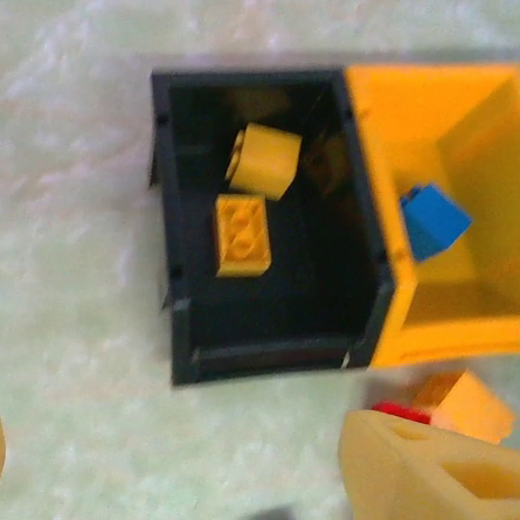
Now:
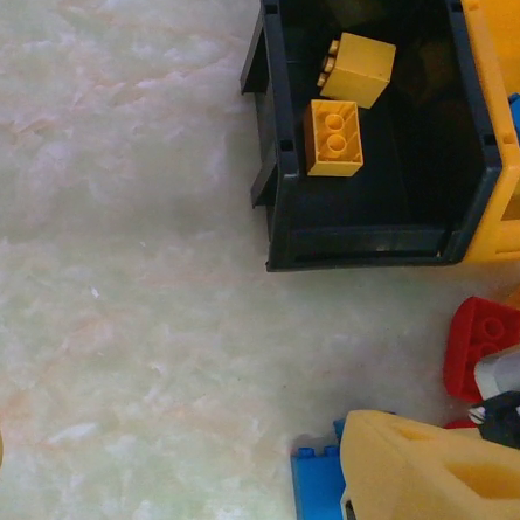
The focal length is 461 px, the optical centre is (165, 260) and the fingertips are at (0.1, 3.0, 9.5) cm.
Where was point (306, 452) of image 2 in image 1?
out of view
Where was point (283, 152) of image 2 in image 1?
[173, 279]
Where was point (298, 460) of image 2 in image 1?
out of view
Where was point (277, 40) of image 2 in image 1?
[167, 153]
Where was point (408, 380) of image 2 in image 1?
[323, 488]
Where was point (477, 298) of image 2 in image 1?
[386, 399]
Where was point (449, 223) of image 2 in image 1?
[353, 335]
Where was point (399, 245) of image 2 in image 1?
[305, 357]
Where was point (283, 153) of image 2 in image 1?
[173, 280]
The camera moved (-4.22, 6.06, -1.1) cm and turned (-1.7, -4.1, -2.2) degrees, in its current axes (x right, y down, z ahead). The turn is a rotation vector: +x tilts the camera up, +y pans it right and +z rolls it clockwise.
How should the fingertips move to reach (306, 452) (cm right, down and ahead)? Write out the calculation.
Same point in image 1: out of view, so can't triangulate
Estimated depth ≈ 26.8 cm
Right of the camera = (x - centre x) * depth / focal length = (306 - 165) * 26.8 / 461 = 8.2 cm
Down from the camera = (y - centre y) * depth / focal length = (452 - 260) * 26.8 / 461 = 11.2 cm
From the fingertips = (right, down, depth) - fingertips = (8.2, 11.2, 26.8) - (0.1, 3.0, 9.5) = (8.1, 8.2, 17.3) cm
Between the fingers? no
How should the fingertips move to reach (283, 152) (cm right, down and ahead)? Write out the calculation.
Same point in image 1: (173, 279)
Lens distortion: small
Without the rotation = (173, 279) rotated by (1.7, 4.1, 2.2) degrees = (206, 266)
Shift in y = 266 - 152 = 114 px
Pixels from centre = 266 - 260 = 6 px
Depth = (focal length * move down - pixels from centre * move ahead) / shift = (461 * 6.06 - 6 * (-1.1)) / 114 = (2793.66 - (-6.6)) / 114 = 2800.26 / 114 = 24.6 cm
Right of the camera = (x - centre x) * depth / focal length = (283 - 165) * 24.6 / 461 = 6.3 cm
Down from the camera = (y - centre y) * depth / focal length = (152 - 260) * 24.6 / 461 = -5.8 cm
From the fingertips = (right, down, depth) - fingertips = (6.3, -5.8, 24.6) - (0.1, 3.0, 9.5) = (6.2, -8.8, 15.1) cm
Between the fingers? no
